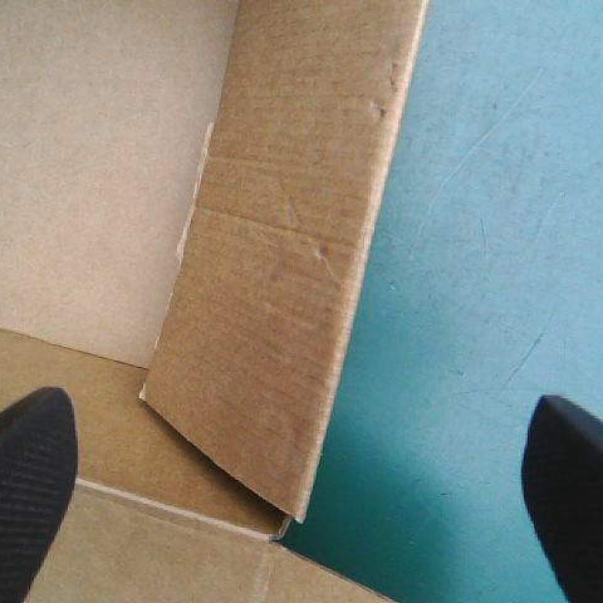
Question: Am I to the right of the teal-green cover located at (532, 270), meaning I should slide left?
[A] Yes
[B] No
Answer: [B]

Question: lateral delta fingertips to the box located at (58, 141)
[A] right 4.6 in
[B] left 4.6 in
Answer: [B]

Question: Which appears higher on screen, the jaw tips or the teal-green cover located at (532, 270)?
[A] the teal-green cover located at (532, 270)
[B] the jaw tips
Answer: [A]

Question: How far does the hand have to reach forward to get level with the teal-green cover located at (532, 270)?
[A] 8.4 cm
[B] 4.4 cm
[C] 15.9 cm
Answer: [C]

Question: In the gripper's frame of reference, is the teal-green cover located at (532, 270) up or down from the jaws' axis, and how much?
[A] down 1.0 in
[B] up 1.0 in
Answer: [A]

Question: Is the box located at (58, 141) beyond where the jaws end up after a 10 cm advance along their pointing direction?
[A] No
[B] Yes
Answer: [B]

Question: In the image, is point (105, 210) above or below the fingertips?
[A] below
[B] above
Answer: [B]

